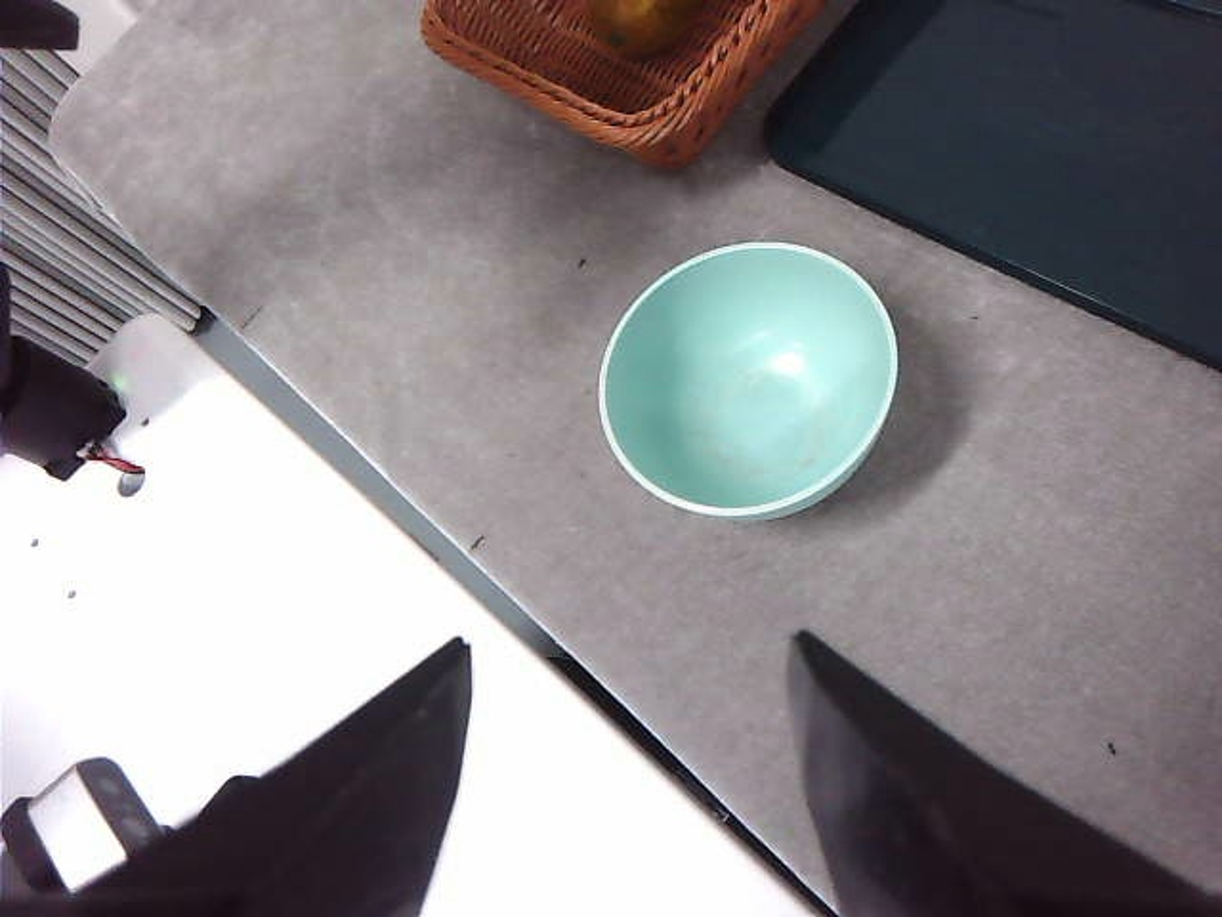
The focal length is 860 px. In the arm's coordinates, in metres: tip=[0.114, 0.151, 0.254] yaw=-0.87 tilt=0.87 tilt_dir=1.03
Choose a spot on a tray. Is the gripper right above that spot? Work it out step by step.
Tray: pixel (1030, 144)
Going straight down, the gripper lands at: (847, 788)
Error right in the image ≈ 0.110 m
Error up in the image ≈ 0.273 m
Image right, in the arm's axes = (cos(yaw), sin(yaw)) = (cos(-0.87), sin(-0.87)) = (0.645, -0.764)
Image up, in the arm's axes = (-sin(yaw), cos(yaw)) = (0.764, 0.645)
Move = error right × image right + error up × image up = 0.110 × (0.645, -0.764) + 0.273 × (0.764, 0.645) = (0.280, 0.092) m
Goal = tip + move = (0.114, 0.151) + (0.280, 0.092) = (0.394, 0.243) m
Distance to move = √(0.280² + 0.092²) = 0.295 m
Lined up (within 0.02 m)? 0.295 ≥ 0.02, so no
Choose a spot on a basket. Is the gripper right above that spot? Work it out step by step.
Basket: pixel (613, 67)
Going straight down, the gripper lands at: (847, 788)
Error right in the image ≈ -0.087 m
Error up in the image ≈ 0.379 m
Image right, in the arm's axes = (cos(yaw), sin(yaw)) = (cos(-0.87), sin(-0.87)) = (0.645, -0.764)
Image up, in the arm's axes = (-sin(yaw), cos(yaw)) = (0.764, 0.645)
Move = error right × image right + error up × image up = -0.087 × (0.645, -0.764) + 0.379 × (0.764, 0.645) = (0.233, 0.311) m
Goal = tip + move = (0.114, 0.151) + (0.233, 0.311) = (0.347, 0.462) m
Distance to move = √(0.233² + 0.311²) = 0.389 m
Lined up (within 0.02 m)? 0.389 ≥ 0.02, so no
